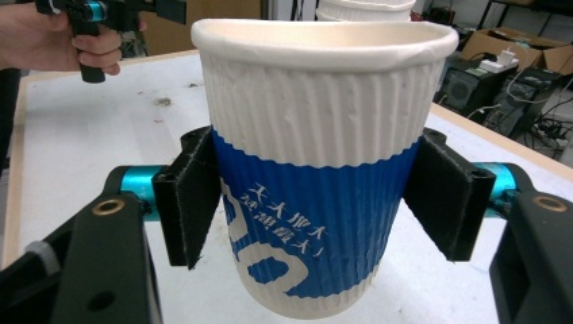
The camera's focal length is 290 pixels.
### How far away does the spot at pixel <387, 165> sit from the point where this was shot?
74mm.

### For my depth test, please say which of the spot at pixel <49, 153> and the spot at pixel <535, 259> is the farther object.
The spot at pixel <49, 153>.

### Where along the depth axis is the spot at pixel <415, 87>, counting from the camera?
64mm.

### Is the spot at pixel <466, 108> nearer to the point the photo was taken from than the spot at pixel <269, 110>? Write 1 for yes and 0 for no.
0

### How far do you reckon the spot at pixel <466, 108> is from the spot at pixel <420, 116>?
1640mm.

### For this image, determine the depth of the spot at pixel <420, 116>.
74mm.

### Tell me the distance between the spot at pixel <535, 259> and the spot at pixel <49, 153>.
419mm.

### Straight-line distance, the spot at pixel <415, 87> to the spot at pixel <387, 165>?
20mm.

